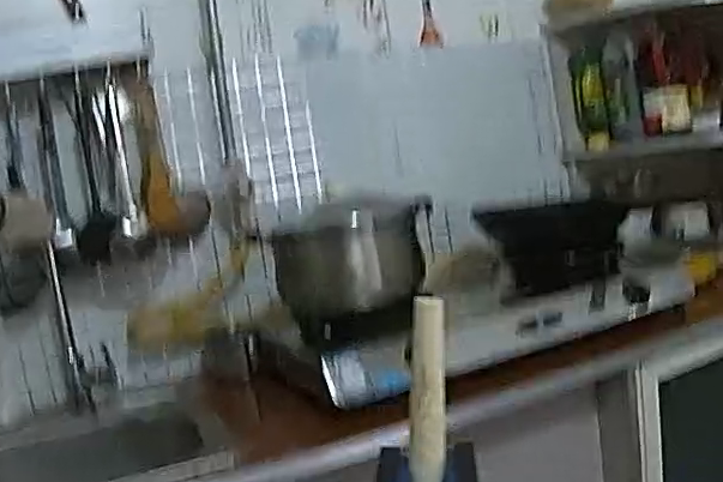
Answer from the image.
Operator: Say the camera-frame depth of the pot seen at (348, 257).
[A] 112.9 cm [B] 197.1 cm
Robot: A
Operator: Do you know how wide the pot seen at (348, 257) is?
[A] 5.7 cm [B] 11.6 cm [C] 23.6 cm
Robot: C
